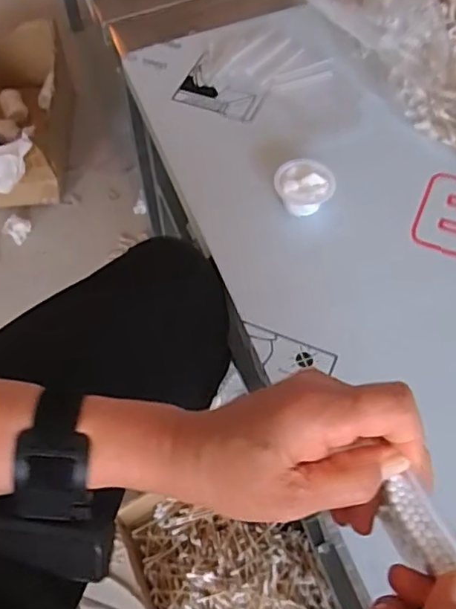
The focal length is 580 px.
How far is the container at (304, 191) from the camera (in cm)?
54.6
